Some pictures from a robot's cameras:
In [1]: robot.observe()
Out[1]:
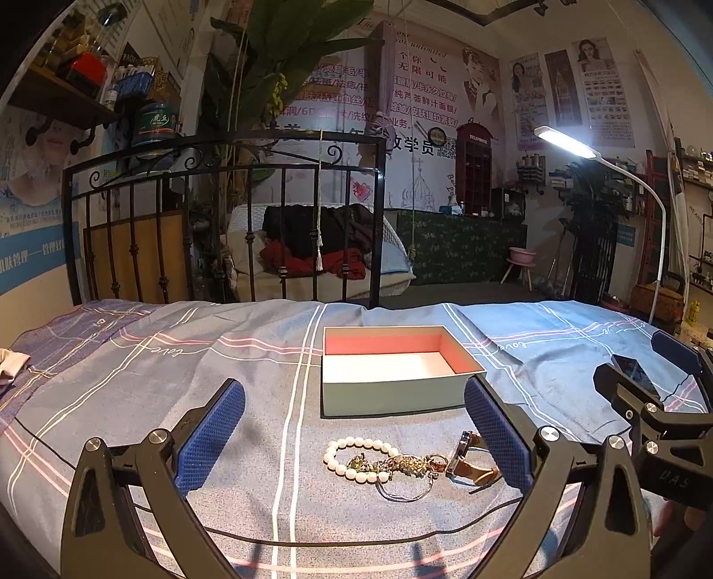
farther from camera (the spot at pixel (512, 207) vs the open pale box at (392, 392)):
The spot at pixel (512, 207).
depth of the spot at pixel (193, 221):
6.2ft.
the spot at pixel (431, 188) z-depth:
9.3ft.
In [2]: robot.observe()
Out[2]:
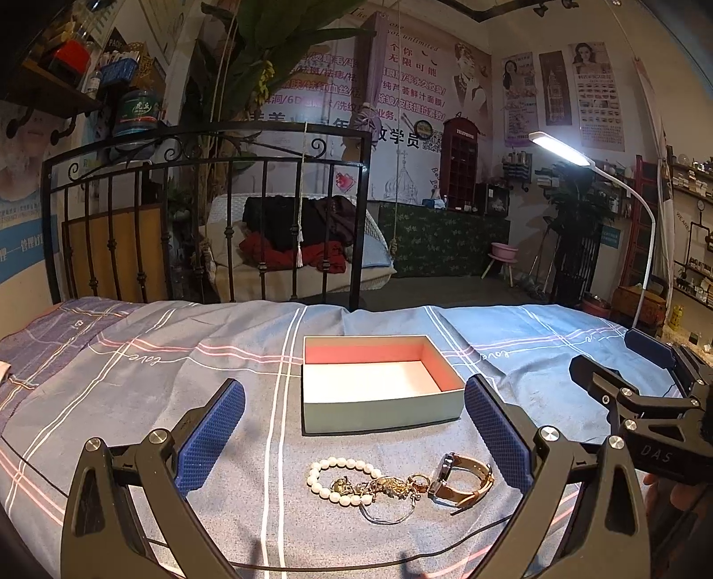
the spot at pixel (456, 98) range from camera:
8.6ft.
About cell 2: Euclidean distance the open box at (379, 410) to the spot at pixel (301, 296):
3.9ft.
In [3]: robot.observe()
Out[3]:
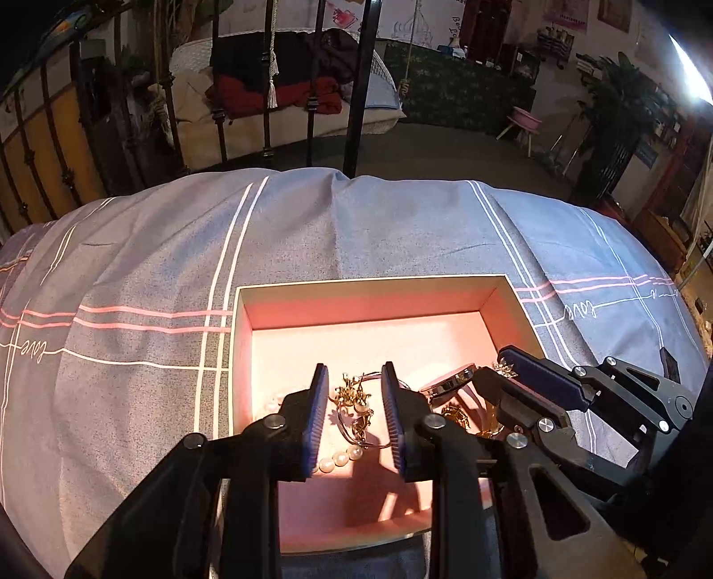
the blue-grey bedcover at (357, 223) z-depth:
0.9ft.
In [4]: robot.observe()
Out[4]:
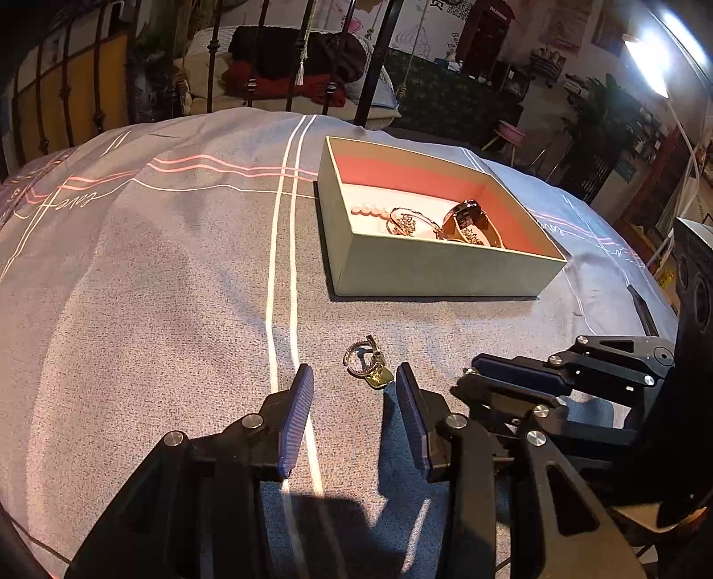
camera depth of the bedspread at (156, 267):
0.4ft.
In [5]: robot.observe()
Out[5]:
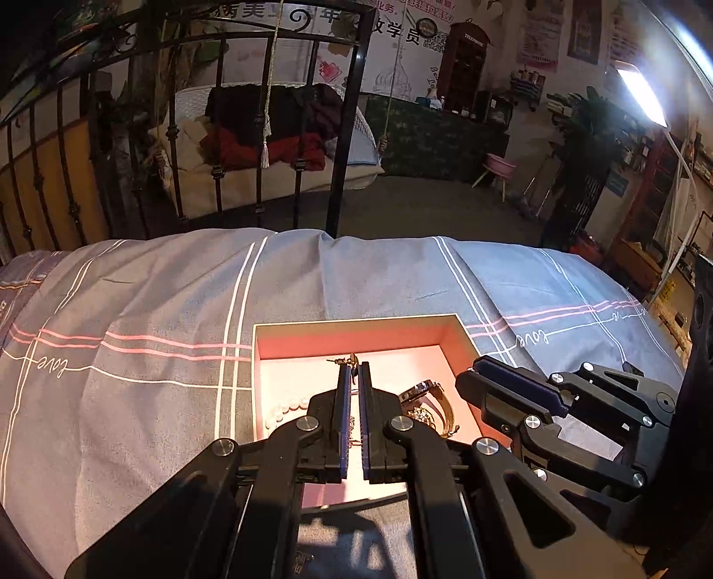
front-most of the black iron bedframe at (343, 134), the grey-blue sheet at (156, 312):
The grey-blue sheet.
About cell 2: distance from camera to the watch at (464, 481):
0.7ft.
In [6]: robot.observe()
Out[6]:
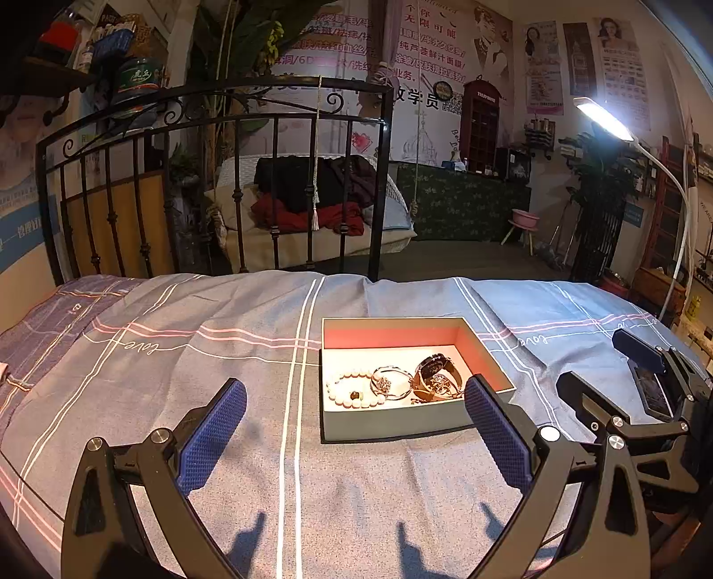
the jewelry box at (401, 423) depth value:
0.8ft.
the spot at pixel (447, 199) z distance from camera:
7.9ft.
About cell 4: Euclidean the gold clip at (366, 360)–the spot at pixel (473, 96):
9.7ft.
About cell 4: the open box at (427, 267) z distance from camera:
0.5ft.
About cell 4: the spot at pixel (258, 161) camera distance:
0.8ft.
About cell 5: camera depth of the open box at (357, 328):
0.8ft.
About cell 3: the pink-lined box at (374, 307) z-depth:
0.6ft.
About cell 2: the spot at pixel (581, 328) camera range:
1.9ft.
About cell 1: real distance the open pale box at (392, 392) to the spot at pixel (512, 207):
11.5ft.
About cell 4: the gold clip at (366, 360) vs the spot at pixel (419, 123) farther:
The spot at pixel (419, 123).
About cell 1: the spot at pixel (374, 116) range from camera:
7.4ft.
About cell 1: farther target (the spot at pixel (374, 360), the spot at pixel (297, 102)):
The spot at pixel (297, 102).
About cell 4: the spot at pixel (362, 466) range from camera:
0.3ft.
